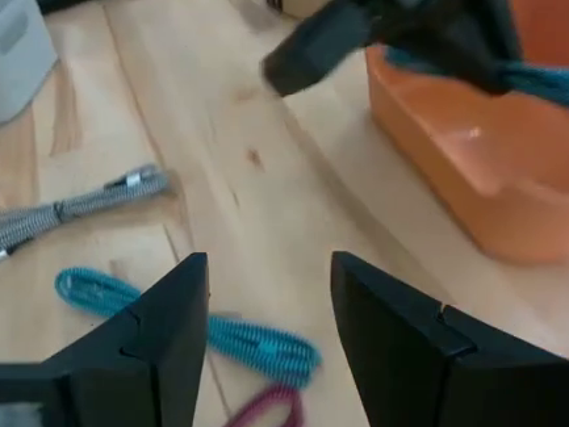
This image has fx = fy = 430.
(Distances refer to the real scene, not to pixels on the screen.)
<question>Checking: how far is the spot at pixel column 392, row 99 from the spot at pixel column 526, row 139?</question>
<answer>About 10.6 centimeters.</answer>
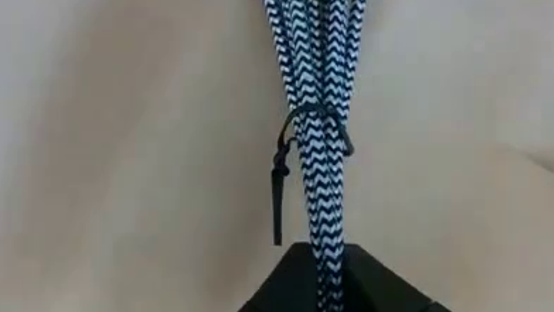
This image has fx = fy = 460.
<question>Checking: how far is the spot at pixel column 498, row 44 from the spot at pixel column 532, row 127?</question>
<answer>About 2.4 centimeters.</answer>
